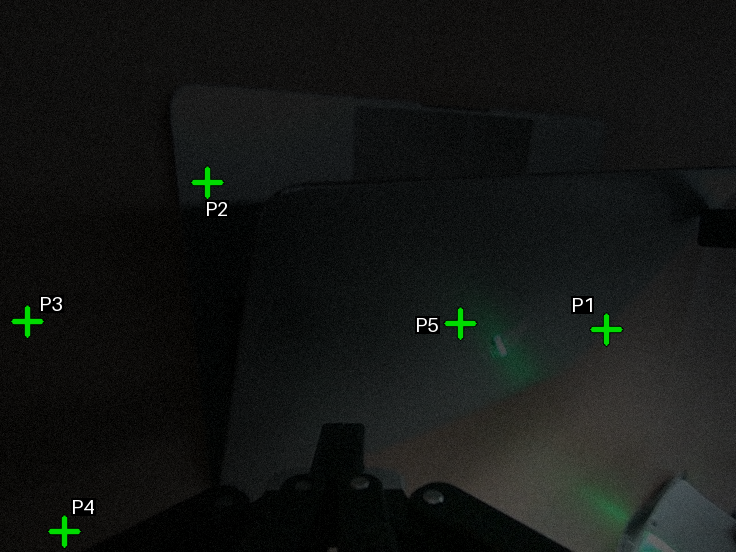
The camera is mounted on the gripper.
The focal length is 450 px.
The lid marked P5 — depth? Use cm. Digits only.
26.2

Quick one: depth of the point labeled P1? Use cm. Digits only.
43.2

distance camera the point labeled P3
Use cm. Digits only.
17.3

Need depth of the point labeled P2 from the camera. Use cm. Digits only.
19.0

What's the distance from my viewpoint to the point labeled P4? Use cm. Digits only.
20.4

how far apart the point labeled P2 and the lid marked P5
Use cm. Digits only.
15.7

